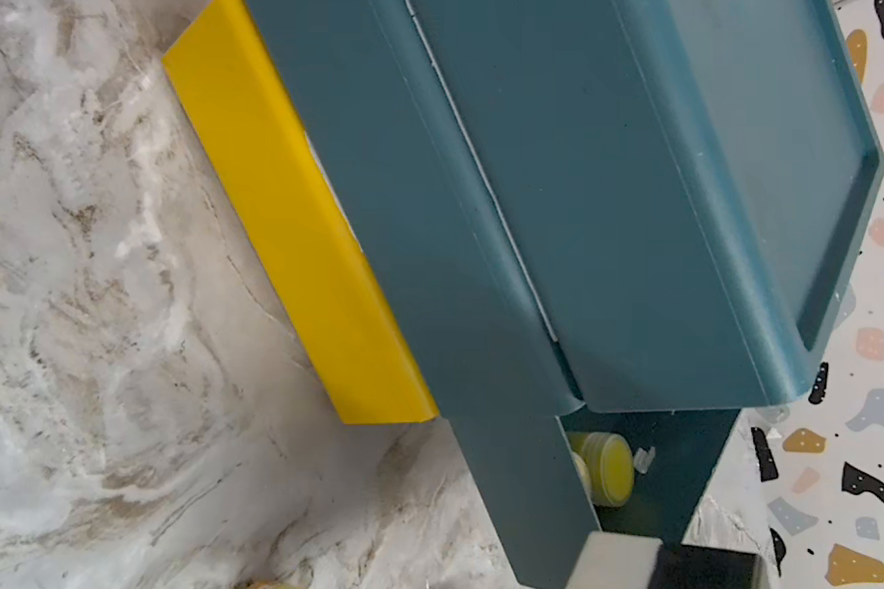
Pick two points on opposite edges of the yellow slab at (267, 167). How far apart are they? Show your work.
Physical size ≈ 19.8 cm
Edges: (197, 19), (389, 422)
Size in the image = √((389 - 197)² + (422 - 19)²) = 446 px
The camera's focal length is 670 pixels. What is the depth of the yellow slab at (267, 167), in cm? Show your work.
Depth = focal length · physical size / size in the image = 670 · 19.8 / 446 = 29.7 cm
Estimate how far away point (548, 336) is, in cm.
24.8
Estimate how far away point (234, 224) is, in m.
0.350
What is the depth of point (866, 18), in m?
0.661
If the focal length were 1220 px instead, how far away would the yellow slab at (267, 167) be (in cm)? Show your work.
Depth = focal length · physical size / size in the image = 1220 · 19.8 / 446 = 54.2 cm
